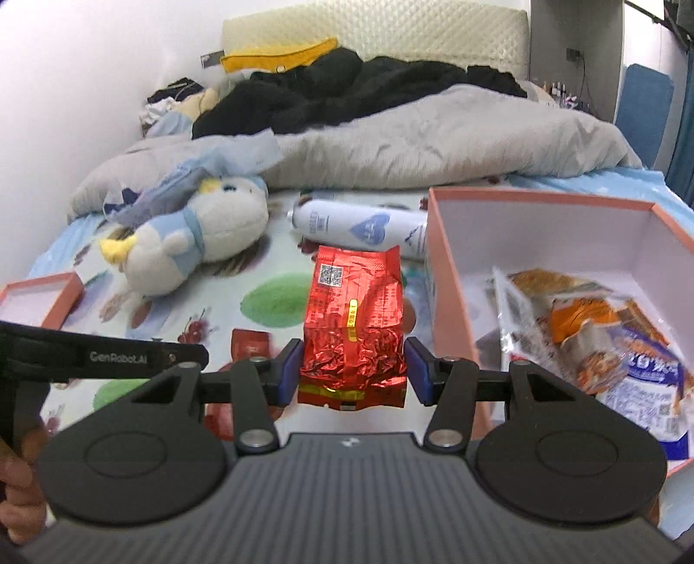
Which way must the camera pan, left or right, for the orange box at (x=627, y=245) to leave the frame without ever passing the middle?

Left

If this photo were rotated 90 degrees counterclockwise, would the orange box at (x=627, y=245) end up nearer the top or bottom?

Top

